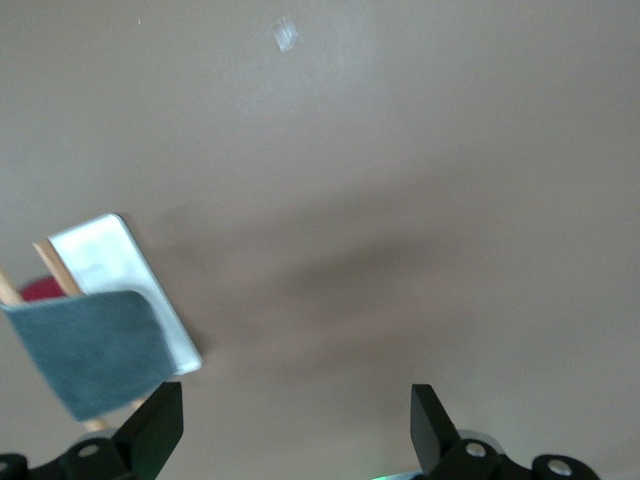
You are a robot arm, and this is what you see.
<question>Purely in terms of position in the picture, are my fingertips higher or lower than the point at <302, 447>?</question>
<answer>higher</answer>
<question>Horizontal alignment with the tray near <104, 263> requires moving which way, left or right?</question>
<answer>left</answer>
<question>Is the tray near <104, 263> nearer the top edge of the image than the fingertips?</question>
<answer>yes</answer>
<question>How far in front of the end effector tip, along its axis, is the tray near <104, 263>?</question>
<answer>34.6 cm</answer>
